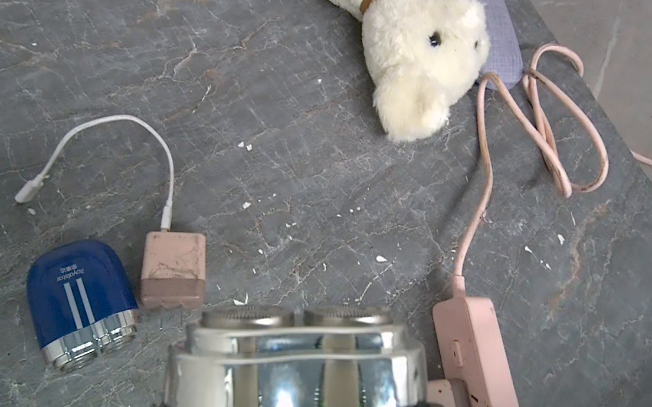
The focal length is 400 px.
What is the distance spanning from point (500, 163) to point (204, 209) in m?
0.310

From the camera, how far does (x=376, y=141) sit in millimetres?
389

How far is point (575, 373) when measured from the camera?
365mm

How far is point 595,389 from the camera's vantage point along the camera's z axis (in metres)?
0.366

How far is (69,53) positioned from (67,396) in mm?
249

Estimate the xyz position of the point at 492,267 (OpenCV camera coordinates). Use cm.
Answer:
(15.3, 5.6, 37.9)

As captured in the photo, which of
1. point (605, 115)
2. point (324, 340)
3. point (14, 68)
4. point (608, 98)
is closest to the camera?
point (324, 340)

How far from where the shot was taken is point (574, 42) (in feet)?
1.945

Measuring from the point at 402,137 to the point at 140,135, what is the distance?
0.223m

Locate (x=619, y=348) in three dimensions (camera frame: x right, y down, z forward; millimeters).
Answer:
(273, 128, 392)

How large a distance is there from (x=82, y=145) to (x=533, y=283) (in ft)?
1.342

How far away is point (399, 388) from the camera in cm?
6.9

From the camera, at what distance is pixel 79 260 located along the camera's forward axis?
23.4 centimetres

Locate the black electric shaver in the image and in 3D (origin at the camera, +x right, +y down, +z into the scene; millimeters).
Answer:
(285,392), at (-7, 29, 63)

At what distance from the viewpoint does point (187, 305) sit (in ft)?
0.867

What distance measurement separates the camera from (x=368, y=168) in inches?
14.69

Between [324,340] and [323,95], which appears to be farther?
[323,95]
